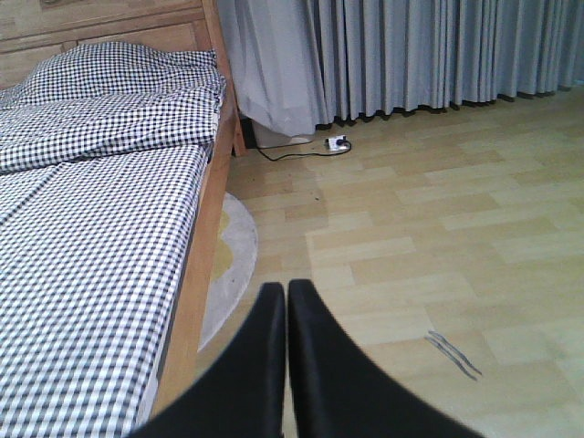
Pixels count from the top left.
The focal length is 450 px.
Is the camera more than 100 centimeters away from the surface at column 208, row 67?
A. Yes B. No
A. Yes
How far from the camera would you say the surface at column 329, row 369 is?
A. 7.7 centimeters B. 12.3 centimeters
A. 7.7 centimeters
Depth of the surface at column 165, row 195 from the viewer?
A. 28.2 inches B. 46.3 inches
B. 46.3 inches
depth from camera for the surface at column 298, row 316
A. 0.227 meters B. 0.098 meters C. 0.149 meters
B. 0.098 meters
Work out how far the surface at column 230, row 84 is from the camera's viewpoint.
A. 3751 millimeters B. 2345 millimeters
B. 2345 millimeters
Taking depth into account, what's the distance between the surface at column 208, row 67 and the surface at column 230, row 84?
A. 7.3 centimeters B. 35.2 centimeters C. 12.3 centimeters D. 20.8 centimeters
D. 20.8 centimeters
